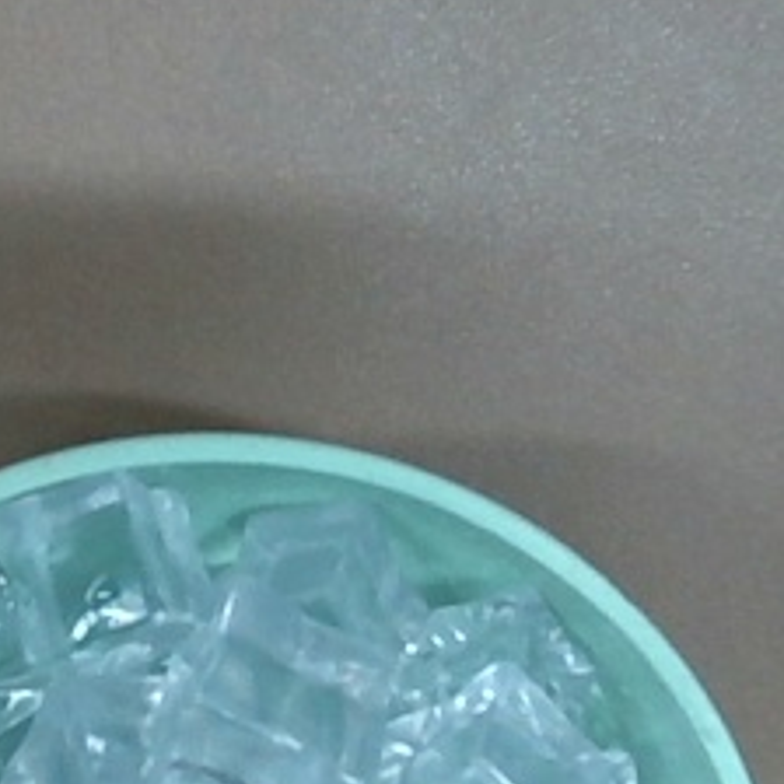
I'd like the distance from the camera to the ice at column 99, row 558.
17.1 cm
Measured side to side, is the ice at column 99, row 558 larger than 4.2 cm?
no
